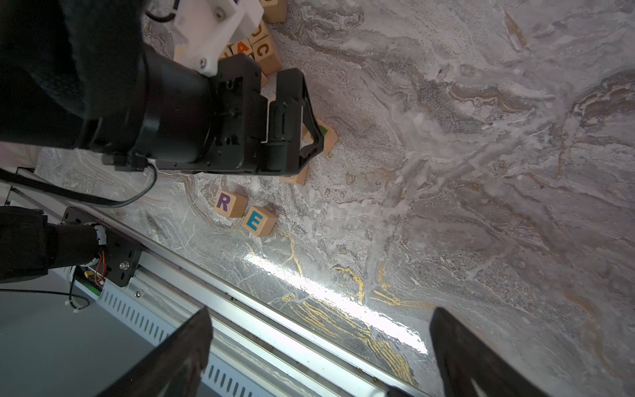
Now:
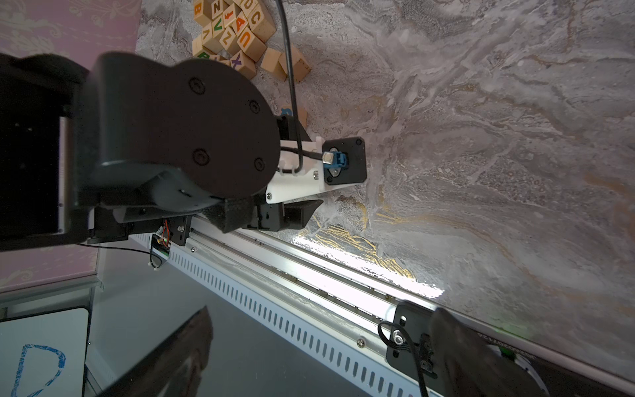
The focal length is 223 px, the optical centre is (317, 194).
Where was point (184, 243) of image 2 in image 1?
[126, 284]
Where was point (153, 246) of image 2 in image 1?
[76, 279]
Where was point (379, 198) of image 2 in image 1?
[378, 275]
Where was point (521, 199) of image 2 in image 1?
[512, 303]
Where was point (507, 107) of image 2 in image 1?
[506, 213]
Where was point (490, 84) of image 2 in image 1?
[493, 188]
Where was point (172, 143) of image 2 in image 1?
moved
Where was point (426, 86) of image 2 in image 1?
[435, 173]
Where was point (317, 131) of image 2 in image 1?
[318, 189]
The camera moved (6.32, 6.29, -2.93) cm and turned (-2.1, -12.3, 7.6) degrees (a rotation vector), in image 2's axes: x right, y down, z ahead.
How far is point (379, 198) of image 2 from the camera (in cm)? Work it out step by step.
Match in image 1: (378, 275)
Lens distortion: small
Corrected for the turn = (378, 275) rotated by (2.1, 12.3, -7.6) degrees = (443, 260)
Parallax in x = 443 - 379 = 64 px
Pixels from centre = 443 - 317 = 126 px
Depth = (focal length × move right - pixels from centre × move ahead) / parallax = (223 × 6.32 - 126 × (-2.93)) / 64 = (1409.36 - (-369.18)) / 64 = 1778.54 / 64 = 27.8 cm
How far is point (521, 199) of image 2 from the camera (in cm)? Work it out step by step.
Match in image 1: (512, 303)
Lens distortion: small, but non-square pixels can throw off triangulation
Depth by eye ≈ 21.5 cm
